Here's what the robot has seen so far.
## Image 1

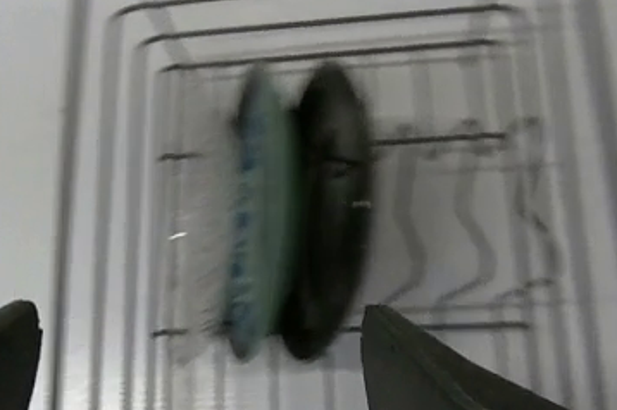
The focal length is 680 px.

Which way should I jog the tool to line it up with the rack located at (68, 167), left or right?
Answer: left
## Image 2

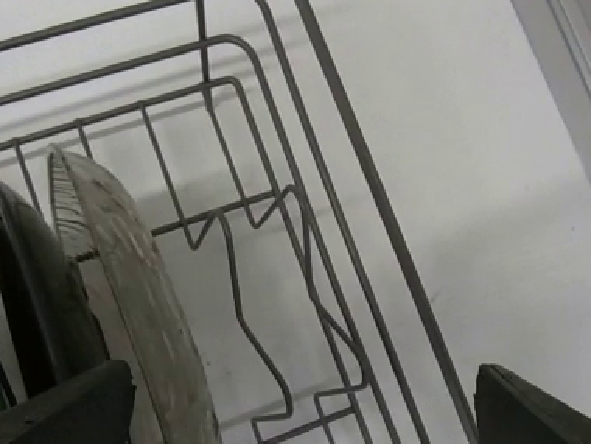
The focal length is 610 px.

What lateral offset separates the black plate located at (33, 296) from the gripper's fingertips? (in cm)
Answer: left by 7.3 cm
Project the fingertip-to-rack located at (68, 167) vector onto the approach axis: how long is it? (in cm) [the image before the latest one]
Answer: 23.9 cm
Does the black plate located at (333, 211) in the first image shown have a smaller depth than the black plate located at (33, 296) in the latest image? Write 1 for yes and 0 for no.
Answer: 0
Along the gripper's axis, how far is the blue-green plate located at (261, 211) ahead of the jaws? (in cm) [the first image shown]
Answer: 11.3 cm
